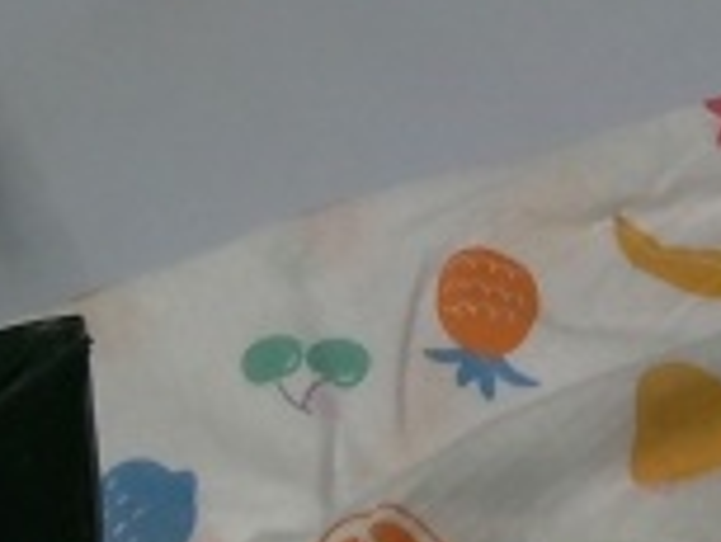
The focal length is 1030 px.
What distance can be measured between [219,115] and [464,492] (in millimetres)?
161

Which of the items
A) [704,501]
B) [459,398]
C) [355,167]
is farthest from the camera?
[355,167]

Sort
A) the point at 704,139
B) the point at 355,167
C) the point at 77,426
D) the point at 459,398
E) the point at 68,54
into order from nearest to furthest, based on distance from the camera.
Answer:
the point at 77,426
the point at 459,398
the point at 704,139
the point at 355,167
the point at 68,54

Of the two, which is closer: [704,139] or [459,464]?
[459,464]

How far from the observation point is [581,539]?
19.4cm

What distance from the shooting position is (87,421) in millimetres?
89

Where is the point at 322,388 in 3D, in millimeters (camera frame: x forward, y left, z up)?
(241, 8, -27)

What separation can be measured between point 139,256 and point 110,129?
5.8 centimetres

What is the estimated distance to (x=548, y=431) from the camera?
8.03 inches

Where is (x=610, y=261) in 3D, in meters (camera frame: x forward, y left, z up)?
(0.247, -0.062, 0.002)

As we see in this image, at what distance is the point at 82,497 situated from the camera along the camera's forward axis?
8.8 centimetres

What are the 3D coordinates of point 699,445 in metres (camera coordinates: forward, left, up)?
(0.198, -0.068, -0.035)

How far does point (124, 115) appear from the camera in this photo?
327 millimetres

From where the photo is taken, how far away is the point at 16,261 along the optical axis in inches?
11.55

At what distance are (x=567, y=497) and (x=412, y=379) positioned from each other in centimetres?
5.3

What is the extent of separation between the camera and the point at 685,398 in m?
0.204

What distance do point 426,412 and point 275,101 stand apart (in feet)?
0.410

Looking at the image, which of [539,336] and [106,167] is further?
[106,167]

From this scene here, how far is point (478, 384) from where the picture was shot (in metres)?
0.233

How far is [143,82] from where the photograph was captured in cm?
33.6

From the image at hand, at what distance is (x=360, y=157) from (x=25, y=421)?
21.9 cm

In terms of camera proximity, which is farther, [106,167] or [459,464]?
[106,167]

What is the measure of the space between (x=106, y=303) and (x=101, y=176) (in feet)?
0.166
